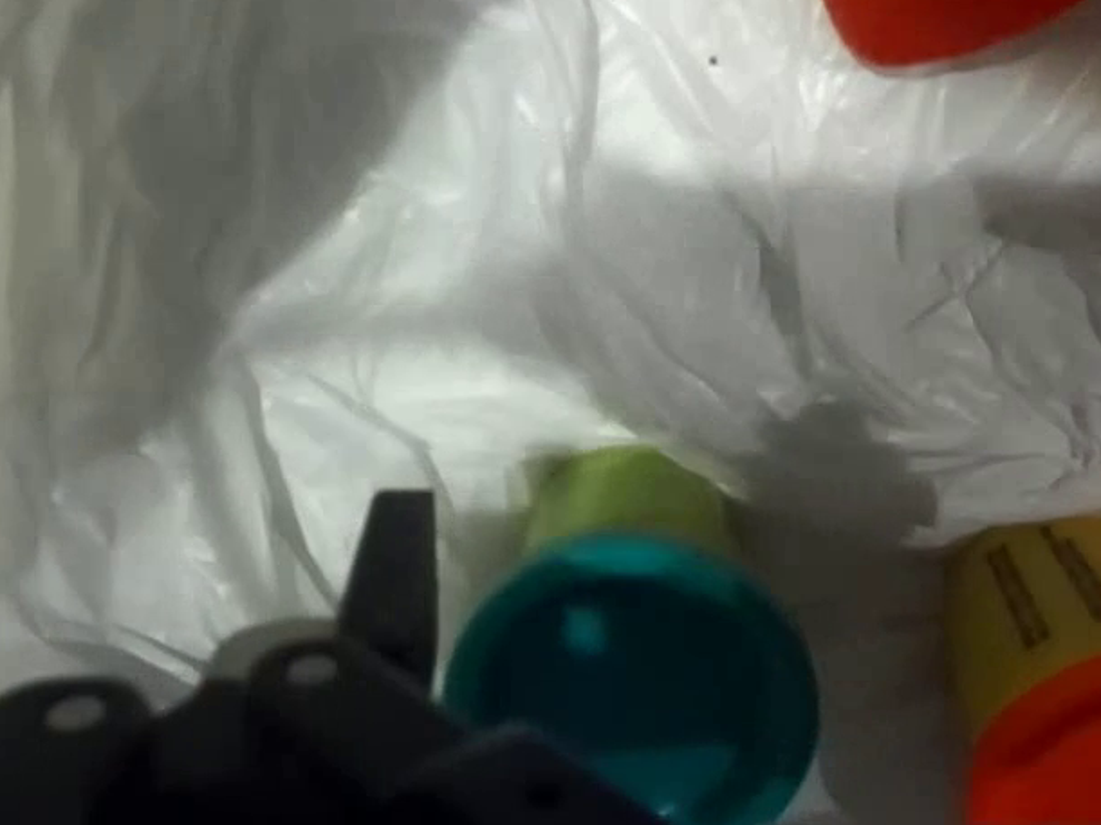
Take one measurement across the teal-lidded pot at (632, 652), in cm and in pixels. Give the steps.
True span ~ 4.5 cm
Edges: (521, 565), (819, 716)
Apparent span = sqrt((819 - 521)**2 + (716 - 565)**2) = 334 px
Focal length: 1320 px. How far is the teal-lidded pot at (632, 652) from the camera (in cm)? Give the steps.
Depth = focal length * true span / apparent span = 1320 * 4.5 / 334 = 17.8 cm
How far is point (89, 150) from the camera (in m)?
0.201
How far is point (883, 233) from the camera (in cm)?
20.9
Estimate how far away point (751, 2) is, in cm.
20.2
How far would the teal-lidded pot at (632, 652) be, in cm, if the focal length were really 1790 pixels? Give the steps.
Depth = focal length * true span / apparent span = 1790 * 4.5 / 334 = 24.1 cm
